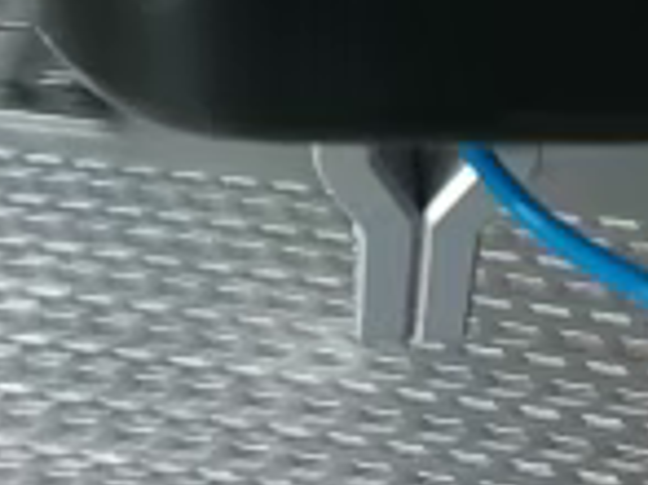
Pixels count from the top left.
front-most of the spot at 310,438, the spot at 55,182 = spot at 310,438
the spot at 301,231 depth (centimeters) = 48.7
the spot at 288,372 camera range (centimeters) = 45.4
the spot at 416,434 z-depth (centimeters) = 43.4
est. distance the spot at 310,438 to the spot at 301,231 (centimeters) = 8.4
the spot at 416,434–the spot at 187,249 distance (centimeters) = 11.4
